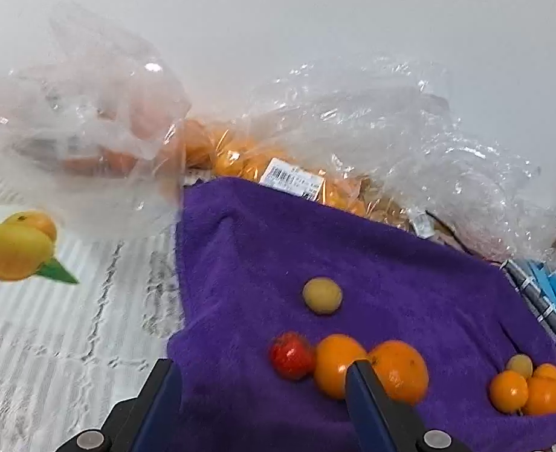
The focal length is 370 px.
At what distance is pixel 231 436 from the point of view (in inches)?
4.54

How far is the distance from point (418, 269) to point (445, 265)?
0.119ft

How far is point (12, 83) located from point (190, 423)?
188 millimetres

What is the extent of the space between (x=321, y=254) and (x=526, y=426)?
0.686ft

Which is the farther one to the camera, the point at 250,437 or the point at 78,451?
the point at 250,437

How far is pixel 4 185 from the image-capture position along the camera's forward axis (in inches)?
9.22

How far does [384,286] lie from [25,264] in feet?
0.90

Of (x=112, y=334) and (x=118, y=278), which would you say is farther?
(x=118, y=278)

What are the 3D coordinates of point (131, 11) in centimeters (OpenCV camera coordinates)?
(-16.0, -25.0, 34.8)

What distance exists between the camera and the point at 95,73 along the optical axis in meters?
0.20

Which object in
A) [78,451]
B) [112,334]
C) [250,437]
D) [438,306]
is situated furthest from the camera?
[438,306]

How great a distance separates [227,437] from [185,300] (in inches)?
3.79

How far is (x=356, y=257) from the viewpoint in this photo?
12.81 inches

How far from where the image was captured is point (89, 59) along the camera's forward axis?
0.19 m

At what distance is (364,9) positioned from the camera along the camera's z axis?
1.281 feet

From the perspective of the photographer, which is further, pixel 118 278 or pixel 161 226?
pixel 161 226

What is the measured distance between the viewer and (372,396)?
0.299 feet

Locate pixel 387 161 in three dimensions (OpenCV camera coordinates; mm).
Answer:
(132, -80, 435)

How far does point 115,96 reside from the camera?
206 millimetres

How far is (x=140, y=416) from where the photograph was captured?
77 mm

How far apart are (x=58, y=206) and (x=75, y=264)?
6.4 centimetres

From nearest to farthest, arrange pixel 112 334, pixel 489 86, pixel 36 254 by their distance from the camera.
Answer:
1. pixel 112 334
2. pixel 36 254
3. pixel 489 86

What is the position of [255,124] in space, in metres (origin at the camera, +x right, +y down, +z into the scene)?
(-0.024, -0.110, 0.393)
